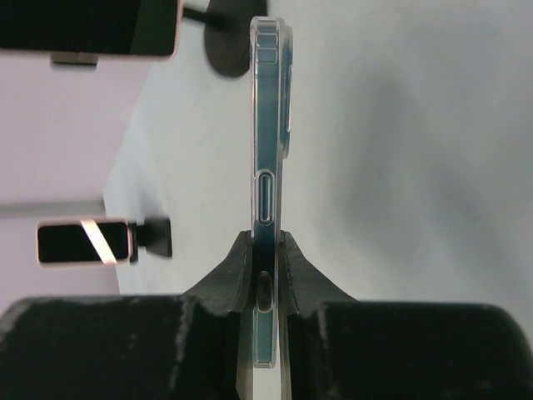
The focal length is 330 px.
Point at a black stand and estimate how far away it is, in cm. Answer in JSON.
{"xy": [152, 235], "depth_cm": 59.5}
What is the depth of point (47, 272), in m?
0.819
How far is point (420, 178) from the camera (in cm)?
21.1
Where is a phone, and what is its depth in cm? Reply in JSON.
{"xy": [271, 37], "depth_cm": 9.6}
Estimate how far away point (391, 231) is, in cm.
22.9
